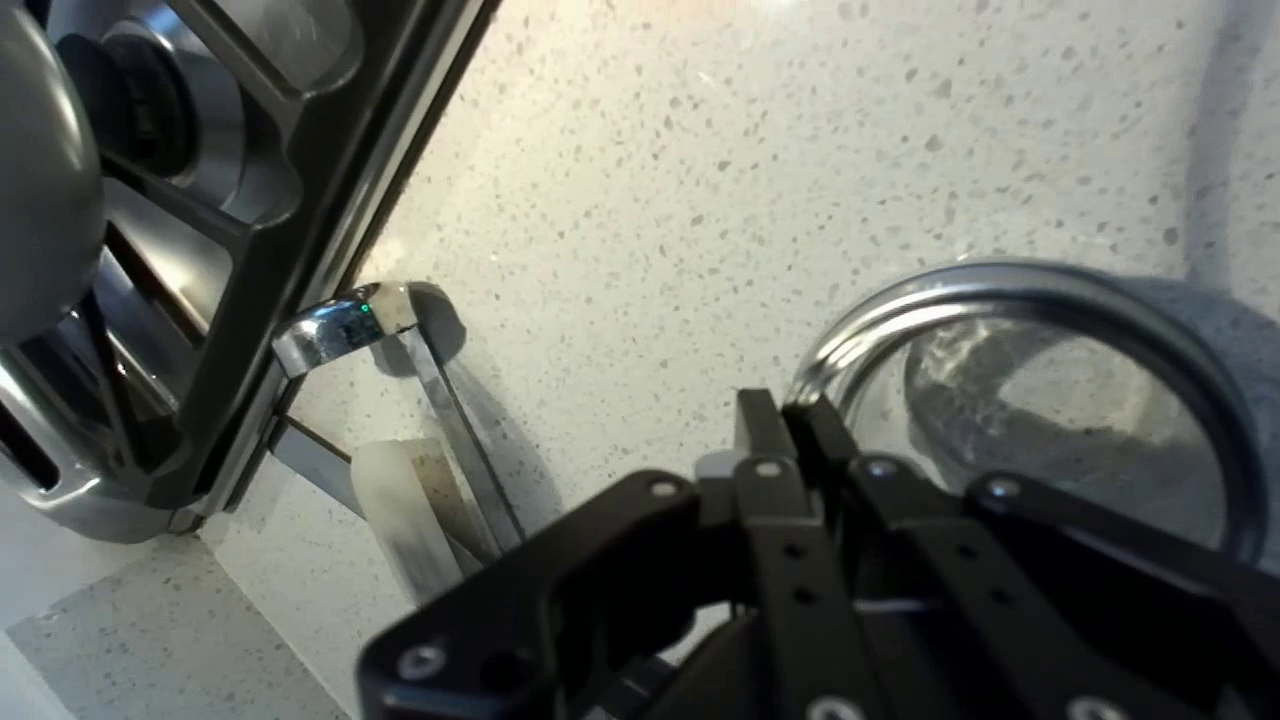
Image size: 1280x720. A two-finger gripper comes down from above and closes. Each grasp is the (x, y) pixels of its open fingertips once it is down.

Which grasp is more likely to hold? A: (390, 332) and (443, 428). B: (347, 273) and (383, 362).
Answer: B

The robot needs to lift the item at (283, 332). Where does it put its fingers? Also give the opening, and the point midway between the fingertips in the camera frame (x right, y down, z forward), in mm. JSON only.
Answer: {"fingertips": [[340, 267], [389, 367]], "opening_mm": 44, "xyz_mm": [-112, -18, 294]}

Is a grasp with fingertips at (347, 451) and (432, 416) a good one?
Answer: No

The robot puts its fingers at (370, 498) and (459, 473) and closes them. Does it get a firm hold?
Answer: Yes

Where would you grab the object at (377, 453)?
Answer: [[369, 423], [460, 582]]

